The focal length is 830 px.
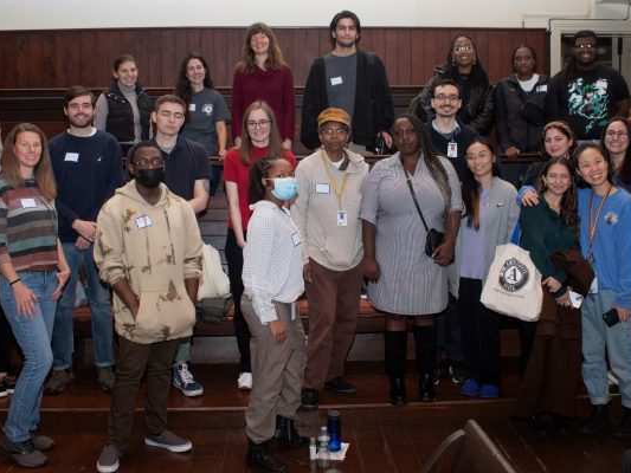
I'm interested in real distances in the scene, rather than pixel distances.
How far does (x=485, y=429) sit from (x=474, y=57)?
259 cm

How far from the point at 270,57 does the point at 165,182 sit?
51.9 inches

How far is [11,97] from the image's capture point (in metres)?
8.22

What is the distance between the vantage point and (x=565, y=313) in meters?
4.45

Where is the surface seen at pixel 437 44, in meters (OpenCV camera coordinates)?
(1.30, -2.05, 8.84)

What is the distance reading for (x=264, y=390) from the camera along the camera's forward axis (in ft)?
13.3

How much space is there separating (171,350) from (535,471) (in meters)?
1.93

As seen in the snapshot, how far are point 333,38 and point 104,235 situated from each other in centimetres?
231

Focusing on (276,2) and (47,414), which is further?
(276,2)

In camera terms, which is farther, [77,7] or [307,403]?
[77,7]

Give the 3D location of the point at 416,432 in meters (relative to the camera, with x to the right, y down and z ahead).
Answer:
(0.57, 1.11, 4.67)

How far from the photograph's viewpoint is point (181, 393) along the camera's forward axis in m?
4.96

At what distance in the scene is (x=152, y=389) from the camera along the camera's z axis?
4.24m

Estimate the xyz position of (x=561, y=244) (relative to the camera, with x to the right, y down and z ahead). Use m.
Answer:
(1.31, 0.04, 4.40)

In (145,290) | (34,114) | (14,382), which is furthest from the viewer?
(34,114)

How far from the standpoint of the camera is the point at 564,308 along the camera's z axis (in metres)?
4.45

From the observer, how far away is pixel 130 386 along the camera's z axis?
13.4ft

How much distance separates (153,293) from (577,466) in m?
2.30

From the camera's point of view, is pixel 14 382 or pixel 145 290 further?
pixel 14 382

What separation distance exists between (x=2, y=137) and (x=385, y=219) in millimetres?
4745

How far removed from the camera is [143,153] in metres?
4.01

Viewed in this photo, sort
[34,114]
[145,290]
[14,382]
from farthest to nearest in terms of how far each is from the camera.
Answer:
[34,114] > [14,382] > [145,290]

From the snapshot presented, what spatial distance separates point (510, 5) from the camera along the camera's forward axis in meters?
8.83
